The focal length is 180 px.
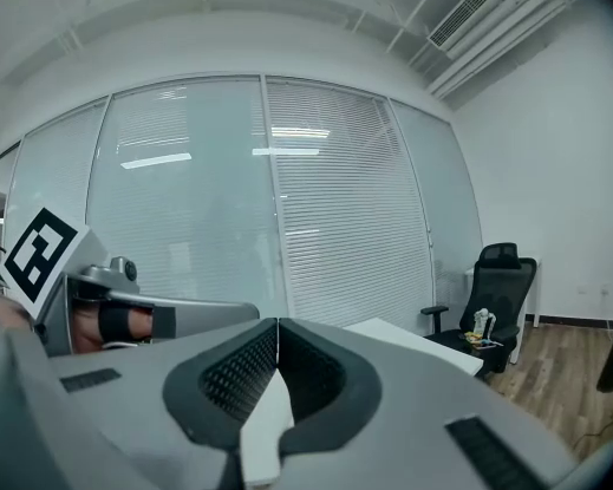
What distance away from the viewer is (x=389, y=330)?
0.80 meters

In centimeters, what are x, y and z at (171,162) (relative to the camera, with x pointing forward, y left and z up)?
(67.6, 66.2, 40.2)

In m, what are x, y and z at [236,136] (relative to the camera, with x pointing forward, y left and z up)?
(0.789, 0.358, 0.571)

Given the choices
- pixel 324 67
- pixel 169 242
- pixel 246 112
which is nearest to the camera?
pixel 169 242

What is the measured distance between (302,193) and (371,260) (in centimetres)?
55.2

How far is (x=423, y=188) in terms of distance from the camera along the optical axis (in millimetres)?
1225

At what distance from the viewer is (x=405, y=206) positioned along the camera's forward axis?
1.16 meters

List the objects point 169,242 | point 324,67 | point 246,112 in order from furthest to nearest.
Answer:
point 324,67 > point 246,112 > point 169,242

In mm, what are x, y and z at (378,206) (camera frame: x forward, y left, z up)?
(1074, -453, 235)

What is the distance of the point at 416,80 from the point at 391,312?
232.2 centimetres

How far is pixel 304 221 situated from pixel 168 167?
74.9 centimetres

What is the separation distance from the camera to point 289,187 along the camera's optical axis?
88.3cm

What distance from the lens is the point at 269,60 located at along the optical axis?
86.6cm

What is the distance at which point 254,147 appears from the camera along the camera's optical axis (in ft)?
2.69

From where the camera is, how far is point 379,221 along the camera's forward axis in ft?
3.51

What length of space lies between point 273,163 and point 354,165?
51.2 centimetres

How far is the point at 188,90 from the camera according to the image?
27.38 inches

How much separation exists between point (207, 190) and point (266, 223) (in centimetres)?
32.9

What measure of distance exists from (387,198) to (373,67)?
4.338 ft

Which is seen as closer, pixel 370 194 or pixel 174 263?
pixel 174 263

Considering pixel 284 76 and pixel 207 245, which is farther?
pixel 284 76

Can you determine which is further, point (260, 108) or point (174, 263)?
point (260, 108)

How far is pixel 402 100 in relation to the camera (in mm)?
1233
